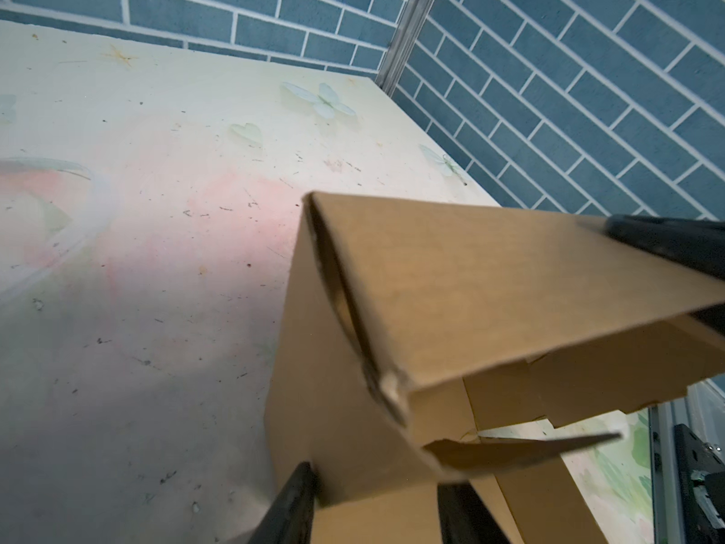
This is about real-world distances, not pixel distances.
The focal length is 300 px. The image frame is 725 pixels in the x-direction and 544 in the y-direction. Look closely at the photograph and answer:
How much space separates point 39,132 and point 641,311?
36.8 cm

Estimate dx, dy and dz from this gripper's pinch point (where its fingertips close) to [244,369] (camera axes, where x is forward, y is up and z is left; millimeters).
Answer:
(110, -2, 80)

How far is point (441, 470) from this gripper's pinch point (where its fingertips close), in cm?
5.0

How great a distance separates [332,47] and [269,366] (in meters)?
0.57

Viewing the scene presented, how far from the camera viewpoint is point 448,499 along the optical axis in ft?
0.24

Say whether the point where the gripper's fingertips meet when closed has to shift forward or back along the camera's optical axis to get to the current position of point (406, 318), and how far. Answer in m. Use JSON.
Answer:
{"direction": "back", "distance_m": 0.042}

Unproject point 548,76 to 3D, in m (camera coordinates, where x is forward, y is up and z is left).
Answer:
(0.544, 0.314, -0.325)

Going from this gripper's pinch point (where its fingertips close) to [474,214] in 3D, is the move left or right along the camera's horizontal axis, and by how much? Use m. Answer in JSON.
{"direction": "right", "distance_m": 0.028}

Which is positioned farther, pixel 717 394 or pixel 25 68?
pixel 717 394

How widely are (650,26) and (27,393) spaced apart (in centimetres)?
75.6

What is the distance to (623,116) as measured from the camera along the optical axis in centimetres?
49.5

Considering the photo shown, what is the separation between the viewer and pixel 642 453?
12.81 inches

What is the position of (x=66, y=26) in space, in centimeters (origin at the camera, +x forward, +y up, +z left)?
(34.3, 23.1, 29.7)

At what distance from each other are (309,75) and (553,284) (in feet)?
1.90

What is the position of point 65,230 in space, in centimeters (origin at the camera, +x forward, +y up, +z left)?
(21.0, 2.5, 19.3)

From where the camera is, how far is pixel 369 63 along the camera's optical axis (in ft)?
2.21

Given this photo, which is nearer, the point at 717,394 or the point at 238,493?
the point at 238,493

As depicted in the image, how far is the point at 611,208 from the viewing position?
535 millimetres

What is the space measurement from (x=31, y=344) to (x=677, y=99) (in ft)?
2.46

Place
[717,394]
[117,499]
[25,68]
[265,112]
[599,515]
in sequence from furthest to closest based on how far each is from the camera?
[717,394] → [265,112] → [25,68] → [599,515] → [117,499]

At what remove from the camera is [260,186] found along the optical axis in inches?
12.53

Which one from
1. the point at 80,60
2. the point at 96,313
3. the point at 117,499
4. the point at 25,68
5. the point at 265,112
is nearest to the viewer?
the point at 117,499

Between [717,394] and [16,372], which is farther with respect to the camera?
[717,394]

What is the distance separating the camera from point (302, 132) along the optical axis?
42.0 cm

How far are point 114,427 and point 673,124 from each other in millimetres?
727

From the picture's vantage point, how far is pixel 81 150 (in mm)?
254

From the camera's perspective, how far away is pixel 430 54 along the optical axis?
662 millimetres
